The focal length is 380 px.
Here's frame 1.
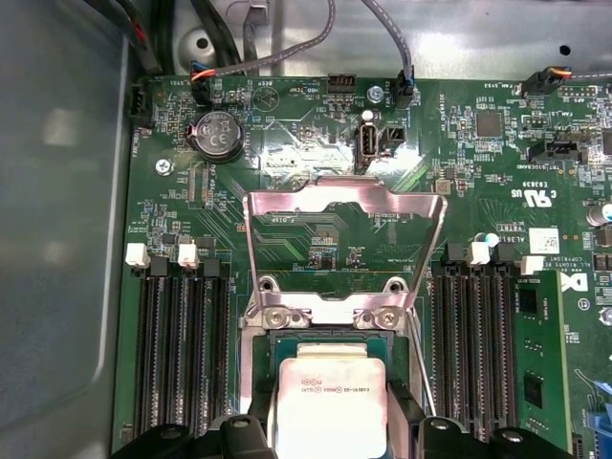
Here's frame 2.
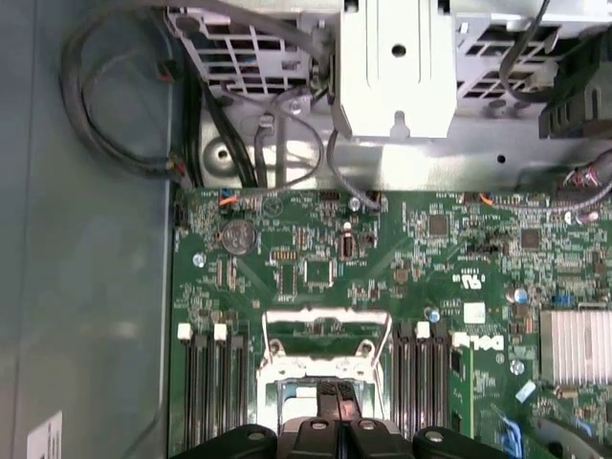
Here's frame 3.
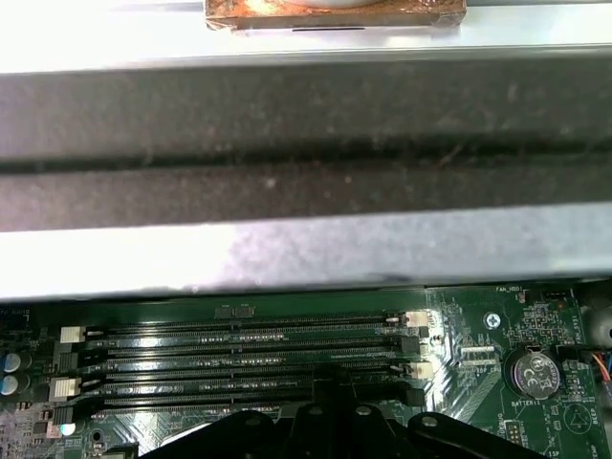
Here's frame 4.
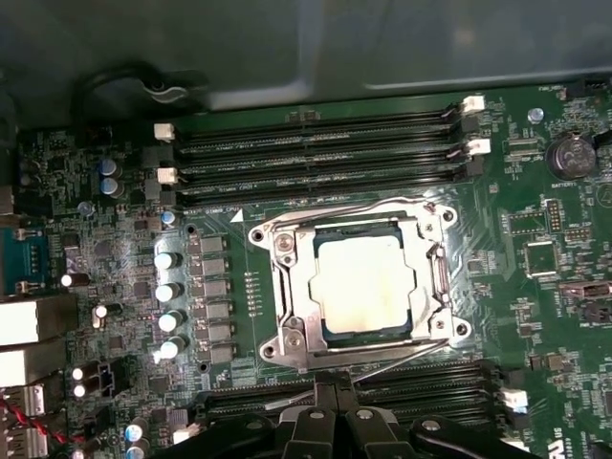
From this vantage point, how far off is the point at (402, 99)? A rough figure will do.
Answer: 19 centimetres
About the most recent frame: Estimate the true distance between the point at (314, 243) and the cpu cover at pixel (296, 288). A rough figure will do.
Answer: 2 centimetres
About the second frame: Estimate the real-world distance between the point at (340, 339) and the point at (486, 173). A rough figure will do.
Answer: 14 centimetres
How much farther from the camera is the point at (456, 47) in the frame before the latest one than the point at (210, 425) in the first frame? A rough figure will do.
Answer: 8 centimetres
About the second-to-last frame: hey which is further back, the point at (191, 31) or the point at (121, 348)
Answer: the point at (191, 31)
